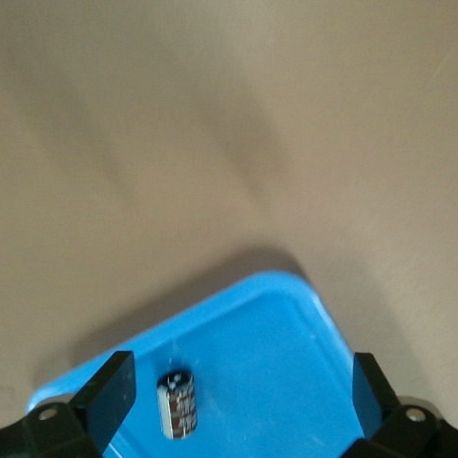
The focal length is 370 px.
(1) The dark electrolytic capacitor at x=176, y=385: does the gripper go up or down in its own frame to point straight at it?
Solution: Shift down.
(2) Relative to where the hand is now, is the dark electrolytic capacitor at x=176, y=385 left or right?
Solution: left
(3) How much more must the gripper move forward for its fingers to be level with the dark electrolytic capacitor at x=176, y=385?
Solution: Estimated 13.5 centimeters.
